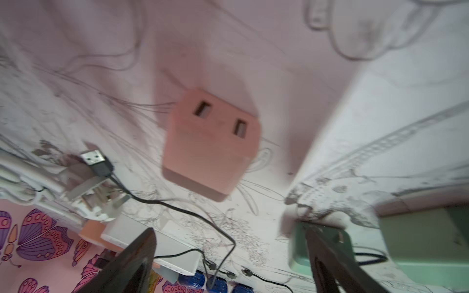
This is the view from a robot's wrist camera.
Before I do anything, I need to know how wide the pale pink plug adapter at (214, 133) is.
3.8 centimetres
